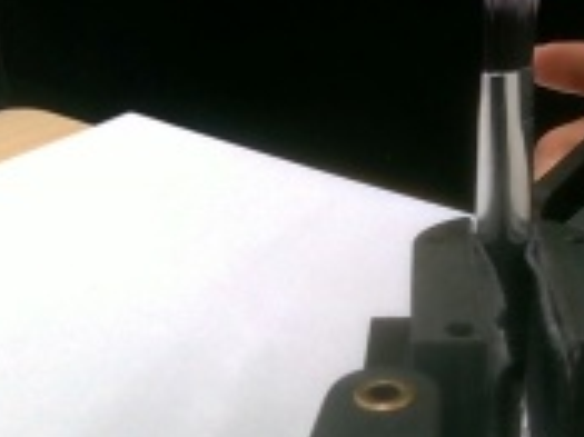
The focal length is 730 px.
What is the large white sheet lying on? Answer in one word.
Table
what depth is the makeup brush at pixel <508, 88> at
Report lengths in inches. Digits only.
3.6
How far off is point <498, 205> from whoever took this picture (inches)? Digits only.
3.8
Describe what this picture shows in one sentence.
A dark gripper holds a slim upright object with a shiny silver section, with a person's fingers beside it and a large white sheet on a light brown table against a dark background.
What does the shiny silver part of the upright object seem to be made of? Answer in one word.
Metal
